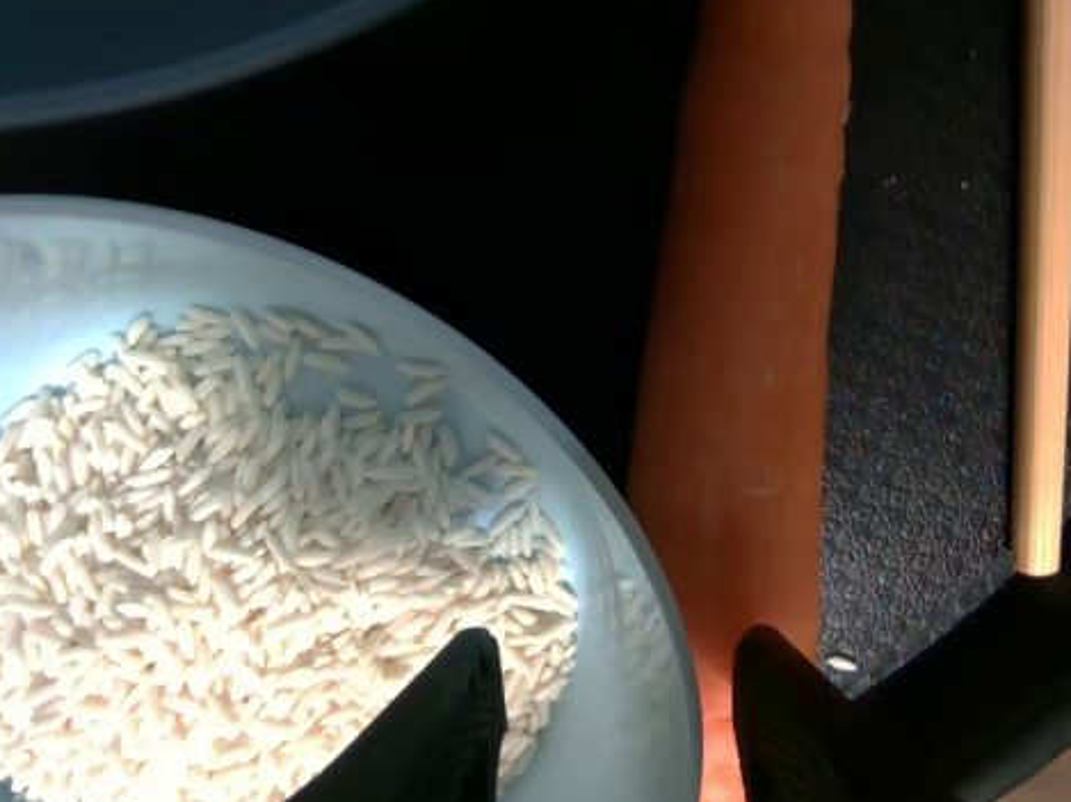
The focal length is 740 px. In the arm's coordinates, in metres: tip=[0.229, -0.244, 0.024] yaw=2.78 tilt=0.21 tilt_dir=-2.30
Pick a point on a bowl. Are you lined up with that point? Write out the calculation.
Bowl: at (23, 275)
Going straight down, the gripper lands at: (607, 615)
Error right in the image ≈ -0.075 m
Error up in the image ≈ 0.049 m
Image right, in the arm's axes = (cos(yaw), sin(yaw)) = (cos(2.78), sin(2.78)) = (-0.935, 0.354)
Image up, in the arm's axes = (-sin(yaw), cos(yaw)) = (-0.354, -0.935)
Move = error right × image right + error up × image up = -0.075 × (-0.935, 0.354) + 0.049 × (-0.354, -0.935) = (0.053, -0.072) m
Goal = tip + move = (0.229, -0.244) + (0.053, -0.072) = (0.282, -0.316) m
Distance to move = √(0.053² + (-0.072)²) = 0.089 m
Lined up (within 0.02 m)? 0.089 ≥ 0.02, so no
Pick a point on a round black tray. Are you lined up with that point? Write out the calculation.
Round black tray: at (444, 151)
Going straight down, the gripper lands at: (607, 615)
Error right in the image ≈ -0.023 m
Error up in the image ≈ 0.065 m
Image right, in the arm's axes = (cos(yaw), sin(yaw)) = (cos(2.78), sin(2.78)) = (-0.935, 0.354)
Image up, in the arm's axes = (-sin(yaw), cos(yaw)) = (-0.354, -0.935)
Move = error right × image right + error up × image up = -0.023 × (-0.935, 0.354) + 0.065 × (-0.354, -0.935) = (-0.002, -0.069) m
Goal = tip + move = (0.229, -0.244) + (-0.002, -0.069) = (0.227, -0.313) m
Distance to move = √((-0.002)² + (-0.069)²) = 0.069 m
Lined up (within 0.02 m)? 0.069 ≥ 0.02, so no
